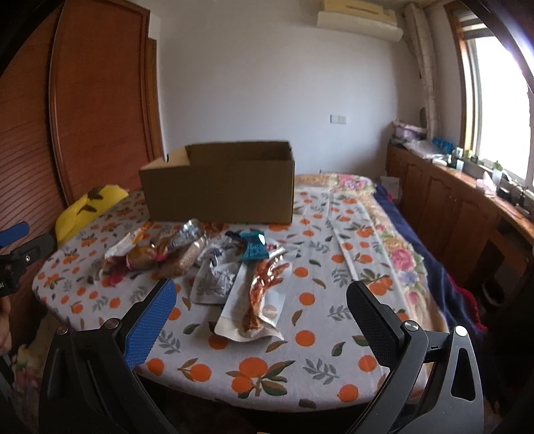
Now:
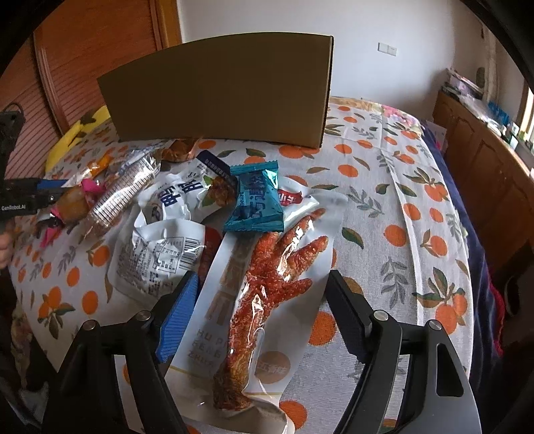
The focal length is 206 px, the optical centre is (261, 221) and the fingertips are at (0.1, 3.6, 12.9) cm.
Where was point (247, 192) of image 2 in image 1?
[251, 244]
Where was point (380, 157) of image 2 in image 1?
[327, 222]
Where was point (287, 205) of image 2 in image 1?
[270, 250]
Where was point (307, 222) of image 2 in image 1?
[279, 256]
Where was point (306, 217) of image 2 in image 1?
[279, 254]
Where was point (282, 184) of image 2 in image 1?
[267, 241]
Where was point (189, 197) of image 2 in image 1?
[227, 252]
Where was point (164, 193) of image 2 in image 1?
[214, 251]
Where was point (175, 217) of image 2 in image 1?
[229, 262]
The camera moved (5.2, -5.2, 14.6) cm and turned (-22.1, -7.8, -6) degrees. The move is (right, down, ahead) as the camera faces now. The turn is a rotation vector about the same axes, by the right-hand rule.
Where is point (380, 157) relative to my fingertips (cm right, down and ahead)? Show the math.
In image 1: (327, 222)
Lens distortion: too large to triangulate
Depth by eye: about 19.9 cm
Right of the camera: about 13.6 cm
Down from the camera: about -7.2 cm
From the fingertips = (right, down, depth) - fingertips = (13.6, -7.2, 19.9) - (0.1, 3.6, 12.9) = (13.5, -10.8, 7.0) cm
Would closing now pinch that exact spot? no
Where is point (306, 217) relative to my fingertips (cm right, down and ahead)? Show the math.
In image 1: (279, 254)
Lens distortion: too large to triangulate
Depth by eye: about 13.9 cm
Right of the camera = (x - centre x) * depth / focal length = (306 - 261) * 13.9 / 206 = 3.0 cm
Down from the camera = (y - centre y) * depth / focal length = (217 - 221) * 13.9 / 206 = -0.3 cm
From the fingertips = (right, down, depth) - fingertips = (3.0, -0.3, 13.9) - (0.1, 3.6, 12.9) = (2.9, -3.9, 1.0) cm
Would closing now pinch that exact spot? no
